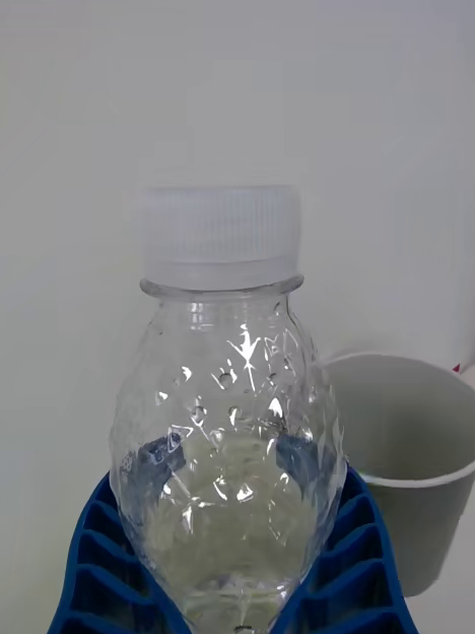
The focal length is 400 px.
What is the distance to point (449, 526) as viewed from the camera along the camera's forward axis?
40.9cm

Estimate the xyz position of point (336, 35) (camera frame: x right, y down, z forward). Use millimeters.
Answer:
(95, -272, 386)

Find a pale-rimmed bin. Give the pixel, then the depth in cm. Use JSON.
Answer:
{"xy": [409, 442], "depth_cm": 51.0}

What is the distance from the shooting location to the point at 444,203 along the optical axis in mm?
556

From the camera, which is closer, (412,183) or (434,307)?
(412,183)

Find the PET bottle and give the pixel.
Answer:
(225,431)

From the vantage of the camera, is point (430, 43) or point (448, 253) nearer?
point (430, 43)

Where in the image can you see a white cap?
(217, 237)

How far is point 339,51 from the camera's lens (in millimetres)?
394

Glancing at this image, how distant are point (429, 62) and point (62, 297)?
0.476 meters

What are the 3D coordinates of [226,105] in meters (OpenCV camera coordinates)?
(-0.009, -0.182, 0.344)

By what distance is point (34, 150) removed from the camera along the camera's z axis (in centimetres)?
26.5

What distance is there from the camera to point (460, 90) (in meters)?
0.502

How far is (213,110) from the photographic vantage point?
338 mm

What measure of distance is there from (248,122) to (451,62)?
30.1 cm

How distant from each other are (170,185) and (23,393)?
19.9cm

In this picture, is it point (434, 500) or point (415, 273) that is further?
point (415, 273)

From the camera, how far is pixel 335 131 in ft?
1.386

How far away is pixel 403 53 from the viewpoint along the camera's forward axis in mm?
436

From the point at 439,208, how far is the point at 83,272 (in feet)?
1.596
